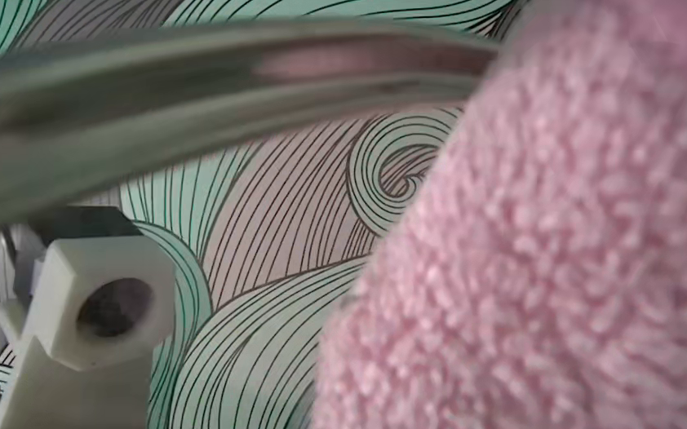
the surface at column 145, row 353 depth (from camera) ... 0.184 metres
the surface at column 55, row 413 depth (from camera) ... 0.182 metres
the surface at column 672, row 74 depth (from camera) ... 0.047 metres
